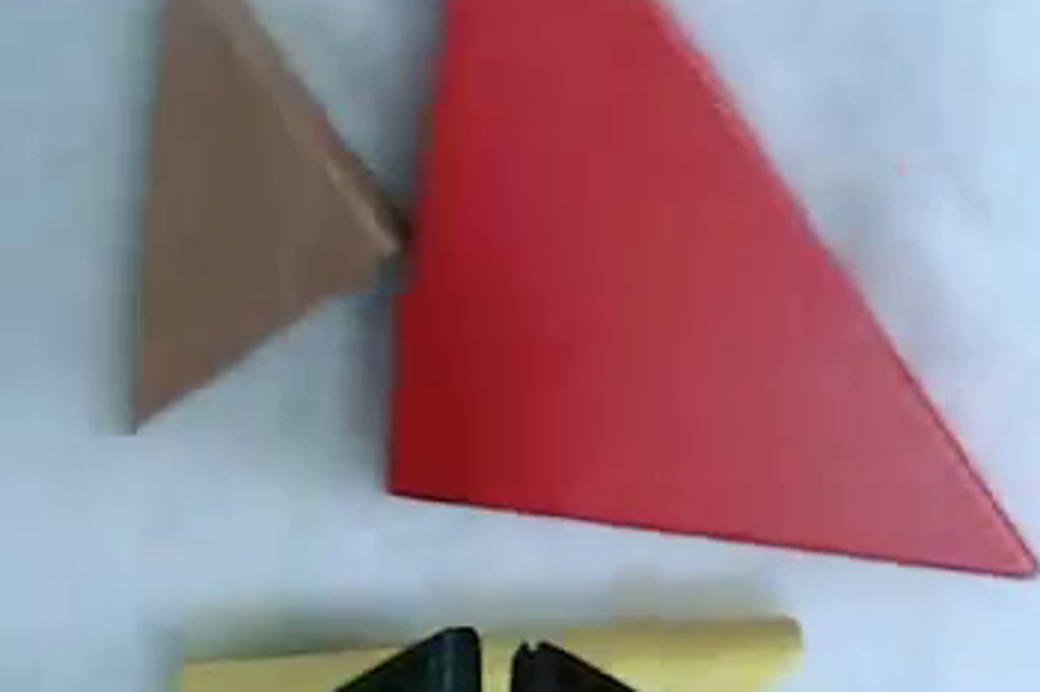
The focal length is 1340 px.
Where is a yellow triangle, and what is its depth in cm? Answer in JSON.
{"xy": [667, 654], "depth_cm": 13.8}
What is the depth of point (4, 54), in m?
0.125
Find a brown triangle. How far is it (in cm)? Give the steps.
Position in the image: (236, 188)
Opposite edges: (143, 176), (389, 193)
Size in pixels = √((389 - 143)² + (193 - 176)²) = 247 px
Real size ≈ 2.2 cm
Distance from the camera = focal length × real size / size in pixels = 1340 × 2.2 / 247 = 11.9 cm
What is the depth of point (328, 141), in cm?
12.1
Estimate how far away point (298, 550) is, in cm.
14.2
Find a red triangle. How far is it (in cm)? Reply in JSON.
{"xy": [625, 295], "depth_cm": 12.3}
